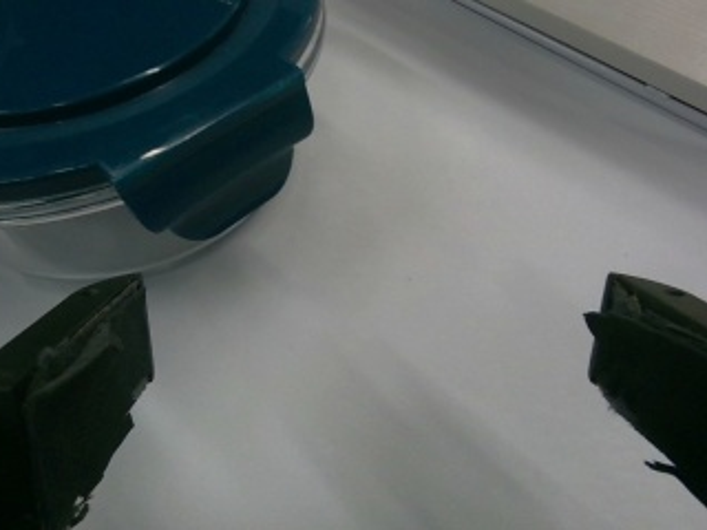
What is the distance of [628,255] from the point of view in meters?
0.173

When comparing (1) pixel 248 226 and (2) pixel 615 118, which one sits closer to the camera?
(1) pixel 248 226

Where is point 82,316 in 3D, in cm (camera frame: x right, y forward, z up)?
(-4.2, 7.1, -0.8)

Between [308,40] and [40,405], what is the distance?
0.339 ft

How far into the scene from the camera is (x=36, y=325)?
0.224 ft

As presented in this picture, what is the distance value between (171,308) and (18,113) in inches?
2.86

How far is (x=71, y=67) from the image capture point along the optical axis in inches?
4.32

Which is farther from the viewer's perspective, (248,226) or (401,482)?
(248,226)

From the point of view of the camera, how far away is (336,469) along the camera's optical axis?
0.132 m

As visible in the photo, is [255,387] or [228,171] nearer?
[228,171]

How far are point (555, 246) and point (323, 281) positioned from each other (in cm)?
8.3

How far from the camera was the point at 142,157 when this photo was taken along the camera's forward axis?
9.8 cm

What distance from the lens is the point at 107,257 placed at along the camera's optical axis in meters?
0.145

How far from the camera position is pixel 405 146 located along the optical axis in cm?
19.6

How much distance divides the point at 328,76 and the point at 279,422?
154mm

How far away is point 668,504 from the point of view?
0.132 metres

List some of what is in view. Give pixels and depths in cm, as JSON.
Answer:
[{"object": "container", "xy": [82, 122], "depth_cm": 10.4}]

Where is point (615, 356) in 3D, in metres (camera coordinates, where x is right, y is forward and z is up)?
(0.044, 0.084, -0.016)
